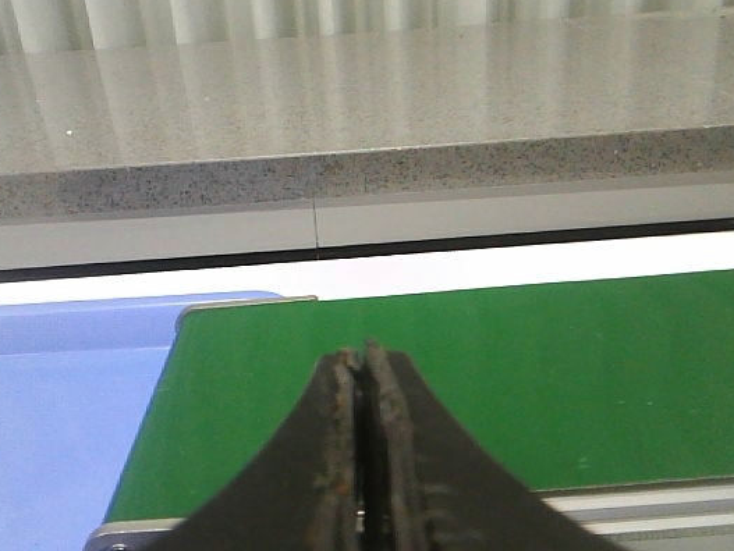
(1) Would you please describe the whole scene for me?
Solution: A flat green surface with a metallic-looking edge fills much of the view, with a blue area to its left. Behind them are a white strip and a long, glossy, stone-like ledge. A dark, blurry shape, likely the gripper, reaches in from the bottom centre.
(2) Can you tell if the blue tray at (10, 413) is more than 60 centimetres away from the camera? Answer yes or no.
Solution: no
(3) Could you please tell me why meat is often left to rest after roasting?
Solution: Resting helps the meat keep more of its juices when it is carved.
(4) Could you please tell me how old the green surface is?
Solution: Sorry, the photo can't show its age.
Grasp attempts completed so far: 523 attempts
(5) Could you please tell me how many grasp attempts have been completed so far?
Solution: So far, 523 grasp attempts have been completed.
(6) How much more remote from the camera is pixel (255, 18) than pixel (216, 309)? Round it. Write numbers in words.
Solution: sixty centimetres
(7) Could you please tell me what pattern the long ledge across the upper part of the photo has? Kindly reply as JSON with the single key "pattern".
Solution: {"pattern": "speckled"}
